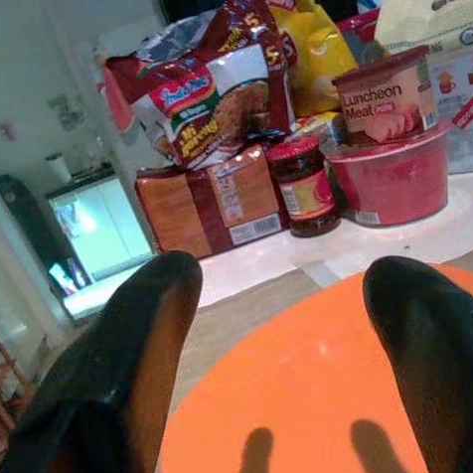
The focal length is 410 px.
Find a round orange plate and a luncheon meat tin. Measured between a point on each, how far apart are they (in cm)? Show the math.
Round orange plate: pixel (327, 397), depth ≈ 23.3 cm
Luncheon meat tin: pixel (386, 98), depth ≈ 39.7 cm
Difference in the image plane ≈ 24.5 cm
Depth difference = 39.7 − 23.3 = 16.4 cm
Straight-line distance = √(difference in the image plane² + depth difference²) = √(24.5² + 16.4²) = 29.5 cm
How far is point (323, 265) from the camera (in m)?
0.406
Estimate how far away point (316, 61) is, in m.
0.482
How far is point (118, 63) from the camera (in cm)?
47.2
